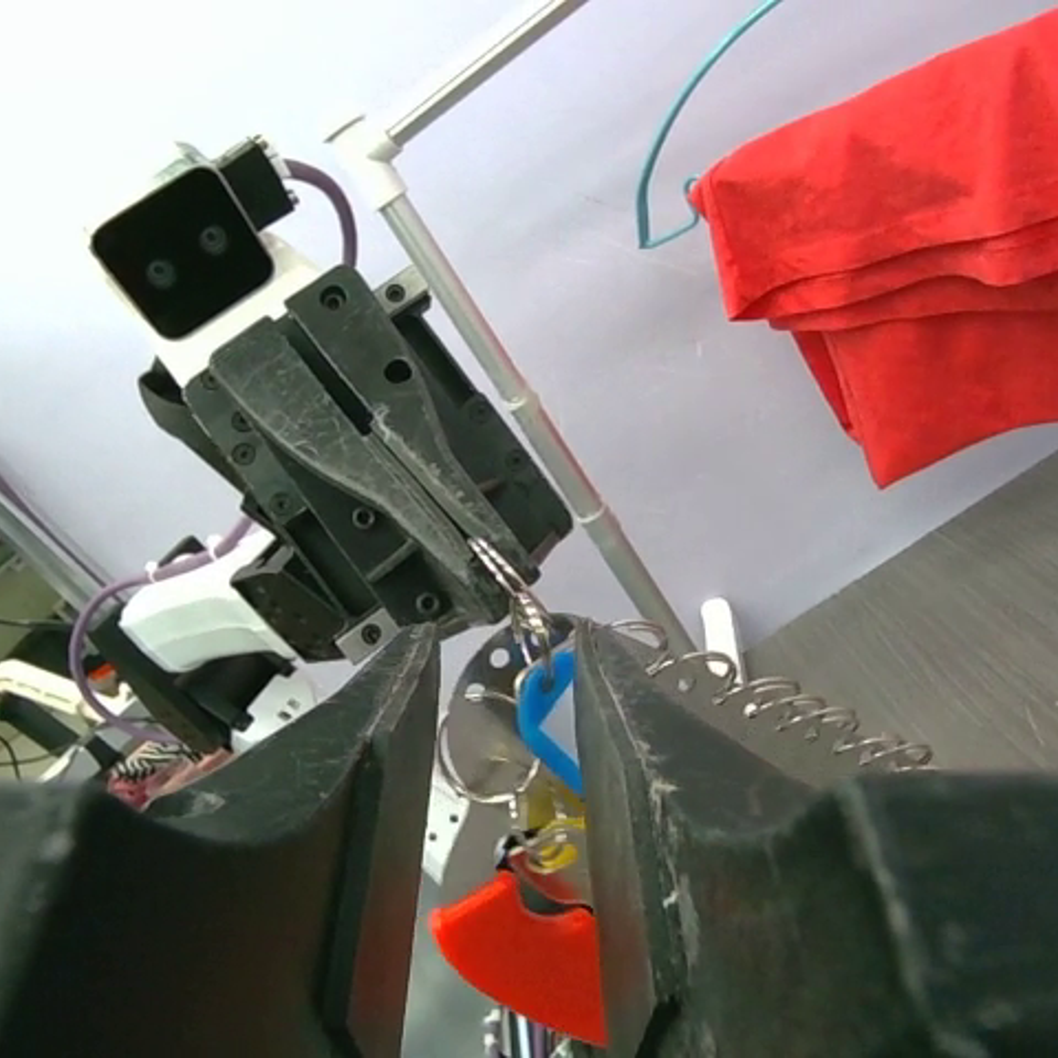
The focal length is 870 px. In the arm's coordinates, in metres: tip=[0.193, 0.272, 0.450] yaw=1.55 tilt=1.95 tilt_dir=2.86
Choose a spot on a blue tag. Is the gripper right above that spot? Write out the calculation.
Blue tag: pixel (545, 699)
Spot straight below the gripper: (552, 705)
Error right in the picture ≈ -0.002 m
Error up in the picture ≈ 0.003 m
Picture right, in the arm's axes = (cos(yaw), sin(yaw)) = (cos(1.55), sin(1.55)) = (0.021, 1.000)
Picture up, in the arm's axes = (-sin(yaw), cos(yaw)) = (-1.000, 0.021)
Move = error right × picture right + error up × picture up = -0.002 × (0.021, 1.000) + 0.003 × (-1.000, 0.021) = (-0.003, -0.002) m
Target = tip + move = (0.193, 0.272) + (-0.003, -0.002) = (0.190, 0.270) m
Length of the move = √((-0.003)² + (-0.002)²) = 0.004 m
Lined up (within 0.02 m)? 0.004 < 0.02, so yes
